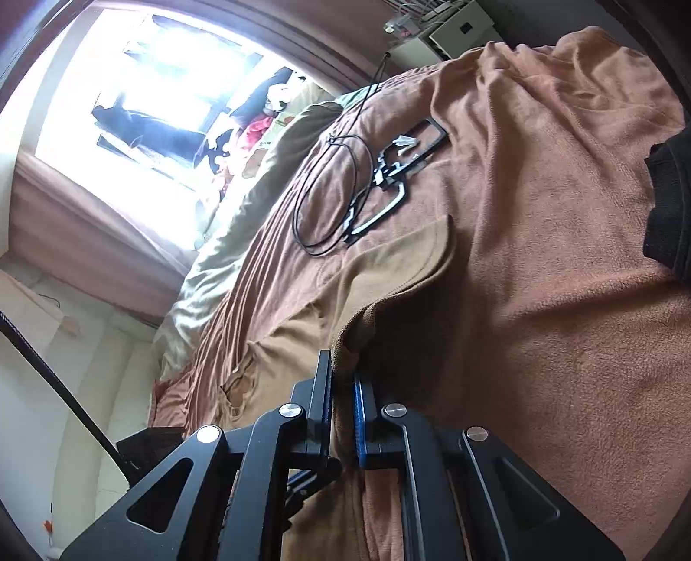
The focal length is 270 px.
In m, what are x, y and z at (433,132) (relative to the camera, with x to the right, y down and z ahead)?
(0.101, -0.171, 0.269)

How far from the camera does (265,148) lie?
1.252m

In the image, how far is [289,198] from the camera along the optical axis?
2.045 feet

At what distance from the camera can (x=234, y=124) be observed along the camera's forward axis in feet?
4.412

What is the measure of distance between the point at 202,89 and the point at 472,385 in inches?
99.70

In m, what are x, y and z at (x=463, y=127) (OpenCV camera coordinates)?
(0.119, -0.157, 0.226)

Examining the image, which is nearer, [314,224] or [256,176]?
[314,224]

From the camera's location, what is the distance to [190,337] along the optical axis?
2.920ft

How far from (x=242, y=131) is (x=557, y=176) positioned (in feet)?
5.433

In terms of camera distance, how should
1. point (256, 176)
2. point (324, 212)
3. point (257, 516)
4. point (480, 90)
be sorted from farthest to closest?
point (256, 176) → point (324, 212) → point (480, 90) → point (257, 516)

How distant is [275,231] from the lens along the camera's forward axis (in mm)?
570

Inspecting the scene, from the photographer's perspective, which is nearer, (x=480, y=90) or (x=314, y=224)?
(x=480, y=90)

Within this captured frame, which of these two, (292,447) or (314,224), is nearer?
(292,447)

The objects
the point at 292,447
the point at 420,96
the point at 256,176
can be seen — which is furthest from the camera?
the point at 256,176

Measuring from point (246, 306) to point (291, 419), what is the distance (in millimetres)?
487

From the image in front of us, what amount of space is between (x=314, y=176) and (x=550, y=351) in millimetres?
462

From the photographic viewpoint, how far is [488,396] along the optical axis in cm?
11.4

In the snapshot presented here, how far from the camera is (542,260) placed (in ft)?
0.387

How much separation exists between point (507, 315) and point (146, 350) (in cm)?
197.1

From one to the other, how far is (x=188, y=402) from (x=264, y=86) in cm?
161.8

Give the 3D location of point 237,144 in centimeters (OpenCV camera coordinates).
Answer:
(-63.8, -82.0, 138.4)

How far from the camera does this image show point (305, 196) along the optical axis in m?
0.467

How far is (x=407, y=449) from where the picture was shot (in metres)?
0.062
